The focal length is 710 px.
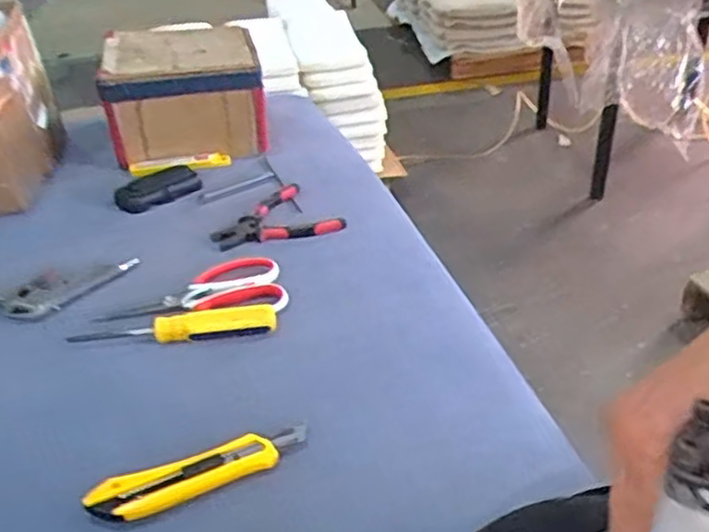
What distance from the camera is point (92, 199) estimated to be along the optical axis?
94.7 centimetres

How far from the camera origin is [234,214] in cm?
93.1

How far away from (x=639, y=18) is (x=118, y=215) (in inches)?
66.14

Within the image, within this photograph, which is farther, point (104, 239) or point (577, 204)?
point (577, 204)

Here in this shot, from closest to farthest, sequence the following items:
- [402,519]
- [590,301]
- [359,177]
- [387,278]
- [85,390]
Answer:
[402,519], [85,390], [387,278], [359,177], [590,301]

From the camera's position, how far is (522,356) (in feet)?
5.993

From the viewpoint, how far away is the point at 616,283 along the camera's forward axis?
2045 millimetres

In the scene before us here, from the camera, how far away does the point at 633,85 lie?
6.635 feet

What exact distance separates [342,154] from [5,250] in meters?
0.472

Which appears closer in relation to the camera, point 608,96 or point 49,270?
point 49,270

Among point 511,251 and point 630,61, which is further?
point 511,251

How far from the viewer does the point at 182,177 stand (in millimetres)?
956

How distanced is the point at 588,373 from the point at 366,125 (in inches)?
45.26

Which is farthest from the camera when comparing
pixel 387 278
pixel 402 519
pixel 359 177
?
pixel 359 177

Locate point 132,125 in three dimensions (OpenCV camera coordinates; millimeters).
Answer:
(-311, -197, 1012)

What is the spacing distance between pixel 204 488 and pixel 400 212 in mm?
461

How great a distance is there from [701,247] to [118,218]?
6.259 feet

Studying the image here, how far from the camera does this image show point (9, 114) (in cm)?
88.4

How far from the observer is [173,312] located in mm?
731

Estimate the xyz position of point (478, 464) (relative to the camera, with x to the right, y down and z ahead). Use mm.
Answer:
(99, 159, 568)

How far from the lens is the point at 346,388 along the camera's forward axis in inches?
25.23

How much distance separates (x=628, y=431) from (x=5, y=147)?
875 mm

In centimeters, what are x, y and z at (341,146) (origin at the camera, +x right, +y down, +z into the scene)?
(-2.1, -18.5, 110.6)
